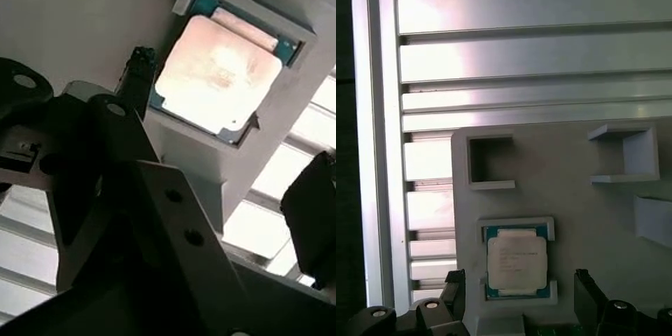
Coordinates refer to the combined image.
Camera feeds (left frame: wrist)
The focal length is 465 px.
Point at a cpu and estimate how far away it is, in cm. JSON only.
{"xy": [216, 74], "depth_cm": 19.1}
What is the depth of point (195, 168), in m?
0.234
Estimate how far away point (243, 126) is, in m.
0.208
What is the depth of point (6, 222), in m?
0.264
